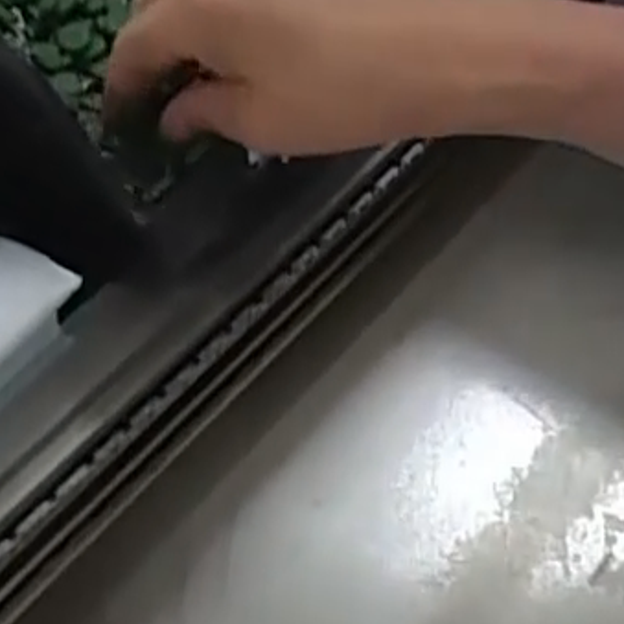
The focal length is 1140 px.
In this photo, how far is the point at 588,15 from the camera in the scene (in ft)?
1.18

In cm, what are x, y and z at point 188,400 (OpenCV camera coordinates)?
(-4.8, 3.5, 44.9)

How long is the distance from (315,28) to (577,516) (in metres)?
0.26

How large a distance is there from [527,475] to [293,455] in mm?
105

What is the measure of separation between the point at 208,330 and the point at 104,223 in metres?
0.06

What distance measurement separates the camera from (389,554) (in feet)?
1.65

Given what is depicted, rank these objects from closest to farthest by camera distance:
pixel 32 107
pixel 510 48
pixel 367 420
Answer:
pixel 510 48 < pixel 32 107 < pixel 367 420

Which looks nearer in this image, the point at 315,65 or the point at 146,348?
the point at 315,65

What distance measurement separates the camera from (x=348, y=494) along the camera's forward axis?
522 mm

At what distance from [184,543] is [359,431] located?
0.10 m

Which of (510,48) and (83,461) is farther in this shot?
(83,461)

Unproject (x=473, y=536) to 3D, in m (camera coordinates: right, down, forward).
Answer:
(0.069, 0.096, 0.505)

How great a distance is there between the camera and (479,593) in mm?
487

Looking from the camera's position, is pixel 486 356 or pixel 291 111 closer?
pixel 291 111

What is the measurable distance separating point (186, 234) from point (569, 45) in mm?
153

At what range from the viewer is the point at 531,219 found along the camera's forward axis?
1.876 feet

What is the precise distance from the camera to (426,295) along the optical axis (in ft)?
1.91

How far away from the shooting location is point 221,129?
0.40 meters

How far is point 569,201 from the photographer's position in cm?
57.2

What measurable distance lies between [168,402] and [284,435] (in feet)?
0.39

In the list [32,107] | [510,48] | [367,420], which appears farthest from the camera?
[367,420]

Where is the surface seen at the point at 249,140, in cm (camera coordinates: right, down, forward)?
(-2.2, -5.9, 39.1)

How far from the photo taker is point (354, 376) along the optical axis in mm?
568
